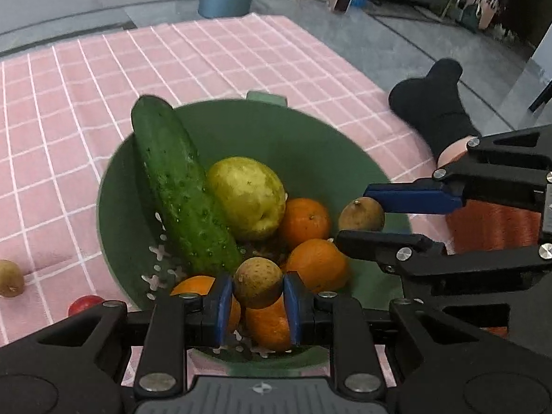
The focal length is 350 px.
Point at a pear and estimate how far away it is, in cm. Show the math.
Position in the image: (248, 196)
Opposite edges: (229, 157), (271, 236)
Span in pixels = sqrt((271 - 229)**2 + (236 - 157)**2) = 89 px
Real span ~ 6.3 cm
Depth = focal length * real span / span in pixels = 350 * 6.3 / 89 = 24.8 cm
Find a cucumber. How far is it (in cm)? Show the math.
Position in the image: (185, 189)
Opposite edges: (155, 199), (206, 176)
Span in pixels = sqrt((206 - 155)**2 + (199 - 176)**2) = 56 px
Real span ~ 3.4 cm
Depth = focal length * real span / span in pixels = 350 * 3.4 / 56 = 21.2 cm
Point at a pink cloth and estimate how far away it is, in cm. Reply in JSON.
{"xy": [2, 147], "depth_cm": 27.3}
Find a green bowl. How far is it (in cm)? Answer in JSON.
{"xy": [354, 161], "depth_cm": 25.9}
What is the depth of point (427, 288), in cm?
12.0
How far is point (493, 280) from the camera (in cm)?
10.3
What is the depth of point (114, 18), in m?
1.317
